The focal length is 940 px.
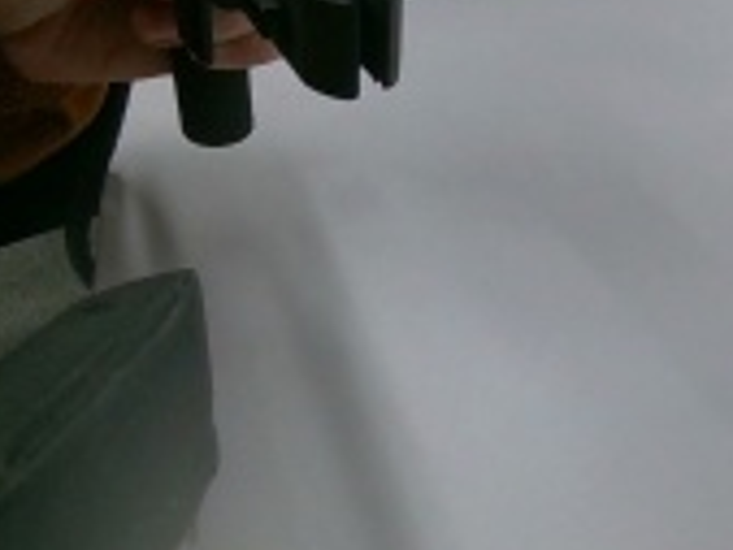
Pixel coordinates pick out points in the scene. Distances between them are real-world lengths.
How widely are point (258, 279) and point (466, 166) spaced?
0.319ft

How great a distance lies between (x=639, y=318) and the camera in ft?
0.952

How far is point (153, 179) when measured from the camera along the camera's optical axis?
0.447 m

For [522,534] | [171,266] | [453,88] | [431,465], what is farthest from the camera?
[453,88]

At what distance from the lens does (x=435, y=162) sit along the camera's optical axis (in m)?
0.399

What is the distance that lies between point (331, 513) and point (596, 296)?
0.110 metres

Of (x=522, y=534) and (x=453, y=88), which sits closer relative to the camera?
(x=522, y=534)

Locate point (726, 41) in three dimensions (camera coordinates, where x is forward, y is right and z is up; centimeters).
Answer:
(42.4, 17.1, 11.2)

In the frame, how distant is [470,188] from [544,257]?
60mm

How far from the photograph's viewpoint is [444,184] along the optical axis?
38.5 centimetres

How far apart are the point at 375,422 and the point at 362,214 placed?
0.115 m

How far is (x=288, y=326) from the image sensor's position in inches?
13.15

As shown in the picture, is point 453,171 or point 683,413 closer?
point 683,413

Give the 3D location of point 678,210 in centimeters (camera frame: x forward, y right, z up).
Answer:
(33.0, 11.4, 2.4)

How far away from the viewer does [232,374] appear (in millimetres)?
322

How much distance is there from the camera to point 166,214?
0.420 meters

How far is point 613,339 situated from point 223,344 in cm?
13.4

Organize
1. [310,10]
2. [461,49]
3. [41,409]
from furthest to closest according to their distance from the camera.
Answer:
[461,49] → [310,10] → [41,409]

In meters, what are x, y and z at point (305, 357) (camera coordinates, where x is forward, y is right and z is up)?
(0.319, -0.018, -0.027)

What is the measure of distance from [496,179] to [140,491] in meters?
0.309

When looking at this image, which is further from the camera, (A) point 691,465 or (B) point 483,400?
(B) point 483,400

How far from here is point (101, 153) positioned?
0.455 meters

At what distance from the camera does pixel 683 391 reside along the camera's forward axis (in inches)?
10.28
